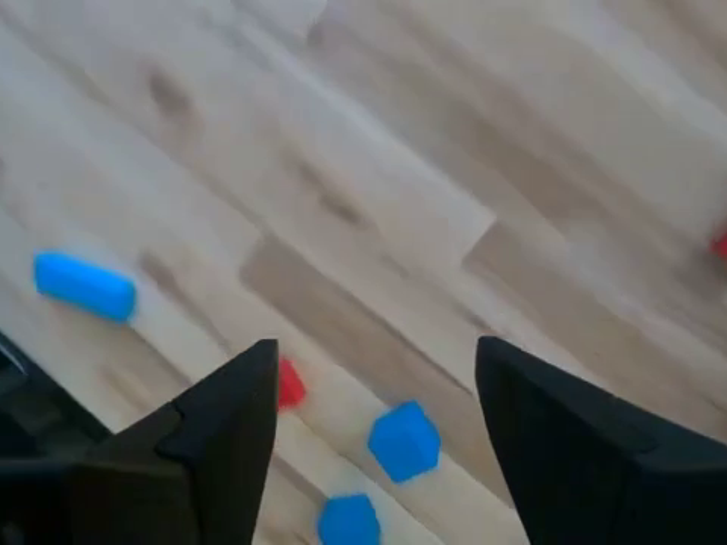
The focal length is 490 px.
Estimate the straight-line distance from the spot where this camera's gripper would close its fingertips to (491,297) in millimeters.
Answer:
185

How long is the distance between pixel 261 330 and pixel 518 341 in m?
0.16

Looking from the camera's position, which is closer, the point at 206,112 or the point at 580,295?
the point at 580,295

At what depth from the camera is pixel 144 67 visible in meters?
0.30

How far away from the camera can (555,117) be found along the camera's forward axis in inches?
9.94

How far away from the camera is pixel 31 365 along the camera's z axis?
15.20 inches

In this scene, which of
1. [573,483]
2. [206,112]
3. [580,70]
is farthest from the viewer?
[206,112]

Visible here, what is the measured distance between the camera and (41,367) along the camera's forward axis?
38.7cm

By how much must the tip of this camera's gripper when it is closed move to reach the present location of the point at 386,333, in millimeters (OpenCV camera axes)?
(9, 19, 193)

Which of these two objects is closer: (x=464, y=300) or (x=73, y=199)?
(x=464, y=300)

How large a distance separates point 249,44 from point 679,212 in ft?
0.81

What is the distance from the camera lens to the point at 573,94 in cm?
24.8

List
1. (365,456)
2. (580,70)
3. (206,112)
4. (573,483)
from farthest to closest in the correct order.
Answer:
(365,456) > (206,112) > (580,70) > (573,483)

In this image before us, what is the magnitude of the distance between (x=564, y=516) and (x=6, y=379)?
0.42 meters

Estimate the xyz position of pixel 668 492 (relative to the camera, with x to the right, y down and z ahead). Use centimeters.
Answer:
(3.3, 2.4, 5.5)

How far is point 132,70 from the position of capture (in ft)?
0.99

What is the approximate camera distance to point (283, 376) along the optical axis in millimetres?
316

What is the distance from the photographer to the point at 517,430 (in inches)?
3.45

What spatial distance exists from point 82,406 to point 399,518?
0.27 meters

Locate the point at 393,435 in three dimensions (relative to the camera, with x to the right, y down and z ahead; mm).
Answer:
(17, 94, 285)

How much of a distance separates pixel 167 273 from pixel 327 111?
0.516 ft

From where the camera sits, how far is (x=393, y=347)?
0.997ft

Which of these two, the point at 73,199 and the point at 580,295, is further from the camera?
the point at 73,199

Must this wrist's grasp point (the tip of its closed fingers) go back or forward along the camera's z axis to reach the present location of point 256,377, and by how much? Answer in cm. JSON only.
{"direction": "back", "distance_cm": 2.6}

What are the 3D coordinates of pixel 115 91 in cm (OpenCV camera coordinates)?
(-16.1, -11.8, 30.9)

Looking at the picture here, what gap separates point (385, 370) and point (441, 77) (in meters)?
0.17

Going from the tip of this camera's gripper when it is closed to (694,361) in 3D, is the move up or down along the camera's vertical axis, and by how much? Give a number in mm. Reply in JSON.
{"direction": "down", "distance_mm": 28}
